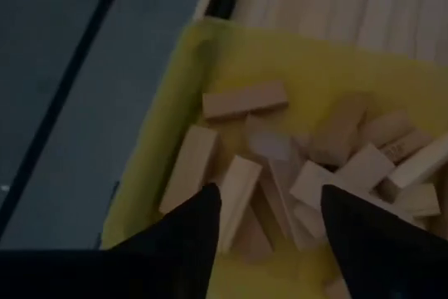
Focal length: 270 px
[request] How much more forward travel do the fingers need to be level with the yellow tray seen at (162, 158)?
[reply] about 4in
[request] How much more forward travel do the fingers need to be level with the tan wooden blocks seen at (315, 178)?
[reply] about 2in
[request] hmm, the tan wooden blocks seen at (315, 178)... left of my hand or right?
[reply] right
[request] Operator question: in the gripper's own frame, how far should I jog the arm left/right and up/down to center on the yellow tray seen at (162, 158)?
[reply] 3in left, 1in down
